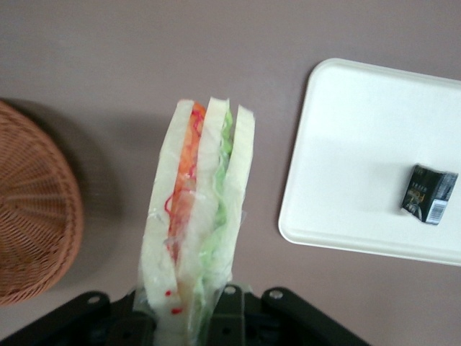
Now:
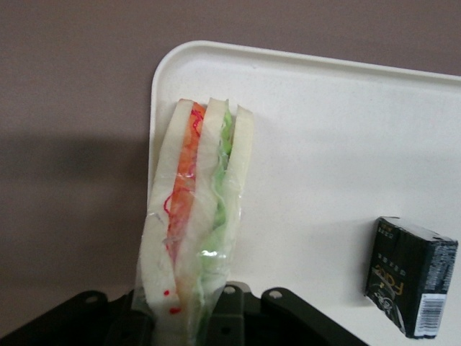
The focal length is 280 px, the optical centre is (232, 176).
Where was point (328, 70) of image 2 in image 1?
[399, 77]
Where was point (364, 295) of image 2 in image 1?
[401, 207]
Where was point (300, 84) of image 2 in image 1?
[383, 84]
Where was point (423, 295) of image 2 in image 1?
[434, 200]
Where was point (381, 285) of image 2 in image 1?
[412, 199]
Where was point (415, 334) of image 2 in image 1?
[427, 220]
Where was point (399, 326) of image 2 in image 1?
[418, 217]
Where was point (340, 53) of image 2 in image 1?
[408, 68]
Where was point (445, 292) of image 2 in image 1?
[447, 200]
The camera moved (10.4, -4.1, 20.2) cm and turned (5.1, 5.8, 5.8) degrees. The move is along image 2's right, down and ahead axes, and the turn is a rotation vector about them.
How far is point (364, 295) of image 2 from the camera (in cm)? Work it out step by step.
Match in image 1: (401, 207)
Lens distortion: small
With the camera's turn undone = (401, 207) rotated by (-5.1, -5.8, -5.8) degrees = (369, 215)
Parallax in y = 215 - 295 = -80 px
Pixels from centre = 215 - 176 = 39 px
Depth = (focal length * move down - pixels from centre * move ahead) / parallax = (280 * (-4.1) - 39 * 20.2) / (-80) = (-1148 - 787.8) / (-80) = -1935.8 / (-80) = 24.2 cm
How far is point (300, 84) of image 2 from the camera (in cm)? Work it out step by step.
Match in image 1: (383, 84)
Lens distortion: small
With the camera's turn undone = (383, 84) rotated by (-5.1, -5.8, -5.8) degrees = (337, 102)
Parallax in x = 337 - 300 = 37 px
Pixels from centre = 337 - 232 = 105 px
Depth = (focal length * move right - pixels from centre * move ahead) / parallax = (280 * 10.4 - 105 * 20.2) / 37 = (2912 - 2121) / 37 = 791 / 37 = 21.4 cm
